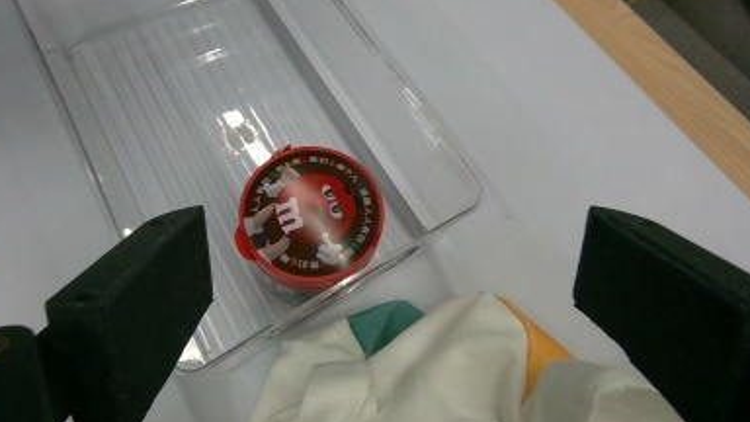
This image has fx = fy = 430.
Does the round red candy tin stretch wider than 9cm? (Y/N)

N

